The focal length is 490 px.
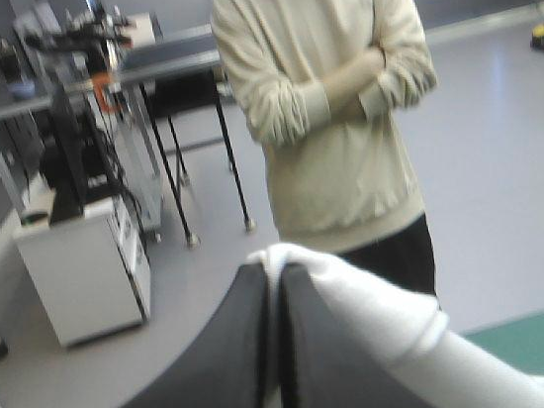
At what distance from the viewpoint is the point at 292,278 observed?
107mm

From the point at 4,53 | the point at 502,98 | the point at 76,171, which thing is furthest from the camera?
the point at 502,98

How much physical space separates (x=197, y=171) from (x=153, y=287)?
1445mm

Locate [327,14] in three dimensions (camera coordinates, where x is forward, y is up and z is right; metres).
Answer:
(0.954, 0.378, 0.111)

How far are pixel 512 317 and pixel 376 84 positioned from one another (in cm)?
140.2

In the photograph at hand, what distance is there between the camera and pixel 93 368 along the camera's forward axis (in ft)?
7.460

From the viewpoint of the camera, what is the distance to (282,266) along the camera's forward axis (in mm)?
114

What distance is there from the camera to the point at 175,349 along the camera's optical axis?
7.453ft

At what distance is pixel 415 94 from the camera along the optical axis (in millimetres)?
988

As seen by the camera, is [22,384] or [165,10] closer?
[22,384]

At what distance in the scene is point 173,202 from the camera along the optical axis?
356.2 centimetres

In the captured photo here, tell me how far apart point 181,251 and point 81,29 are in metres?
1.384

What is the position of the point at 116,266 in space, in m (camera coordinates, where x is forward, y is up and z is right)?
(2.315, -0.291, -0.725)

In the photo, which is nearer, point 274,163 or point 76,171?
point 274,163

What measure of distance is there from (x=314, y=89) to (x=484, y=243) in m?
1.743

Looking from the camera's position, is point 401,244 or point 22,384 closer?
point 401,244

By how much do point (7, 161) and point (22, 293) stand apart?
77.6 centimetres

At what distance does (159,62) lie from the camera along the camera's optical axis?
266.4cm

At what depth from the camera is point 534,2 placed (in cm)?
561.5

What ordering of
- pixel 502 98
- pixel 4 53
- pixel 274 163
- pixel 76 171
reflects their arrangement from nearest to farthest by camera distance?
pixel 274 163 → pixel 76 171 → pixel 4 53 → pixel 502 98

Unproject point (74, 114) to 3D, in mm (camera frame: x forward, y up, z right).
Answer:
(2301, 425, -932)

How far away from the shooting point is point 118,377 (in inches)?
86.31

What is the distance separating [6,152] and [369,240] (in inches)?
99.06
